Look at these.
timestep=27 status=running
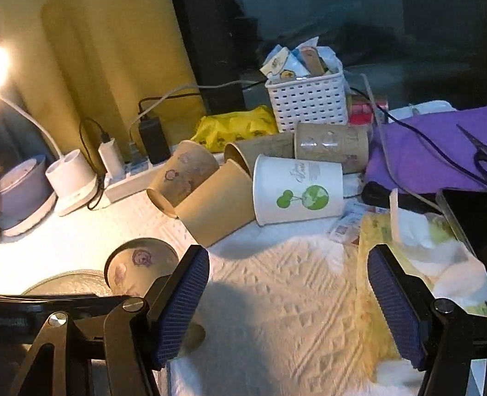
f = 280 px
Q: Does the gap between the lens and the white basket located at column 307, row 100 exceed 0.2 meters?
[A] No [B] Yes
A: B
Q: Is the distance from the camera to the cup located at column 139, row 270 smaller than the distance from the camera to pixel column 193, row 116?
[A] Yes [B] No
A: A
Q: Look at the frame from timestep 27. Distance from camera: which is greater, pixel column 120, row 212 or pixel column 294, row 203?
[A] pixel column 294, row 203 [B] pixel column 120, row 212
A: B
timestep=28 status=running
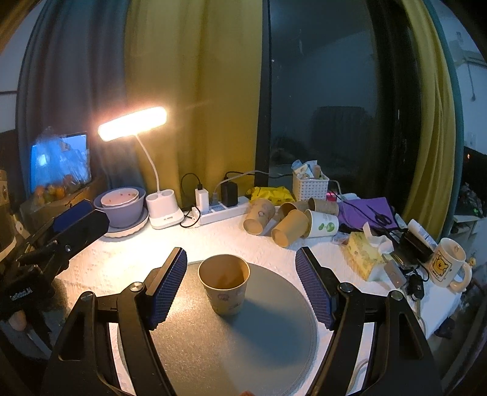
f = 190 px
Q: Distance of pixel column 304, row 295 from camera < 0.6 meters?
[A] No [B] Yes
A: B
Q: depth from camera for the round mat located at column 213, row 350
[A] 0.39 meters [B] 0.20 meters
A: B
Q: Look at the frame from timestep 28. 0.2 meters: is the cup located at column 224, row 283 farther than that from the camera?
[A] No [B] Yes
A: B
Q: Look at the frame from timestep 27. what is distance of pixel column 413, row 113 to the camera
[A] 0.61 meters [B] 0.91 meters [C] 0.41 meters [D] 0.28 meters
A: C
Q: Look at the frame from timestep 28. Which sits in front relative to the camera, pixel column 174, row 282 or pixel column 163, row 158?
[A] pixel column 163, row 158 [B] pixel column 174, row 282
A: B
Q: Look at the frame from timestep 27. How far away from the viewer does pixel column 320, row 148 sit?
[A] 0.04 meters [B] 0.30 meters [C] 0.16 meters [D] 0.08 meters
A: B
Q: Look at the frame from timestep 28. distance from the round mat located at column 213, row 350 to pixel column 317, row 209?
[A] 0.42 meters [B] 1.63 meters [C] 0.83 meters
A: A
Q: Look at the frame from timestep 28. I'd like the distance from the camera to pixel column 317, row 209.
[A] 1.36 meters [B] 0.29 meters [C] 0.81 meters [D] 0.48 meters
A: D
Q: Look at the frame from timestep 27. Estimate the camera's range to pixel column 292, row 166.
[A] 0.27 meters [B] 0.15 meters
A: A
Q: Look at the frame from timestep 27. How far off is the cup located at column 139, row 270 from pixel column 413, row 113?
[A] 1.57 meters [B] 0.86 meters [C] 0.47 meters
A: C
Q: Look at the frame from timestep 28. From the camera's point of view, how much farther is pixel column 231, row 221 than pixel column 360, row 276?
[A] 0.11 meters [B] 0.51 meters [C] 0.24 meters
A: C
